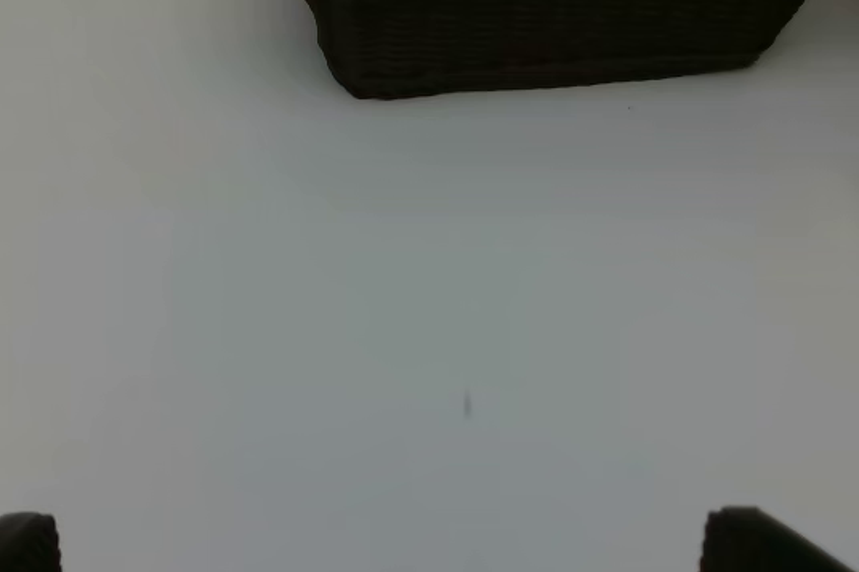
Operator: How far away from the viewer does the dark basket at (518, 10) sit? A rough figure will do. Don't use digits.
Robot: Four hundred sixty-seven millimetres.
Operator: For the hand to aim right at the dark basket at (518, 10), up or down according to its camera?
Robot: Up.
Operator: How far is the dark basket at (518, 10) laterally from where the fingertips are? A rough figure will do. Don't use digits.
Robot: Right: seventy-seven millimetres.
